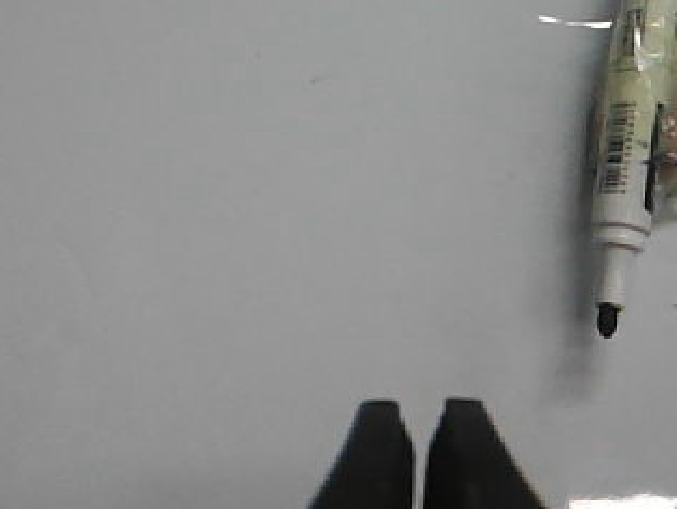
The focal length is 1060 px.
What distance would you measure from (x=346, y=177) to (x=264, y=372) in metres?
0.054

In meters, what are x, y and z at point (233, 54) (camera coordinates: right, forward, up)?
(-0.029, 0.292, 0.055)

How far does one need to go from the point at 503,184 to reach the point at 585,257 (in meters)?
0.028

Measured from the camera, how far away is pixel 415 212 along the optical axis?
0.905ft

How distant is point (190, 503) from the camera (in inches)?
10.39

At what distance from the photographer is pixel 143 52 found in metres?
0.295

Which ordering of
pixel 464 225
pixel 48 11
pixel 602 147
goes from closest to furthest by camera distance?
pixel 602 147 → pixel 464 225 → pixel 48 11

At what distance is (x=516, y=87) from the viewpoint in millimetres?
281

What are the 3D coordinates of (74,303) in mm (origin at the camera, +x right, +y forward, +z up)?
(-67, 280, -12)

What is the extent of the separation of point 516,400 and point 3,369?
12.8cm

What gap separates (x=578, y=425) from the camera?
0.258 meters

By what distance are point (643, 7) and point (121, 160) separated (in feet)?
0.465

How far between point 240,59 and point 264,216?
46 millimetres

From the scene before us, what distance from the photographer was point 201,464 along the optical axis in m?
0.266

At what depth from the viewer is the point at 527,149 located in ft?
0.907

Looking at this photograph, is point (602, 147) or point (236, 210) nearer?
point (602, 147)

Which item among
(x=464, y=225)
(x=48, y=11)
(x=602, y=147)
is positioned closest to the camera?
(x=602, y=147)

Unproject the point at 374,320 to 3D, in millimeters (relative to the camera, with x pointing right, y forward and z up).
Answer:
(9, 270, -17)

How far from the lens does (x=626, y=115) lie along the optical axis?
0.249 metres

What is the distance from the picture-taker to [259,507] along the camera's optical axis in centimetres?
26.2

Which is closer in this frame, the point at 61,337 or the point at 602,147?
the point at 602,147

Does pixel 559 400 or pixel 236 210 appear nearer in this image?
pixel 559 400

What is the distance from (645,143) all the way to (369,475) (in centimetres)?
17.3
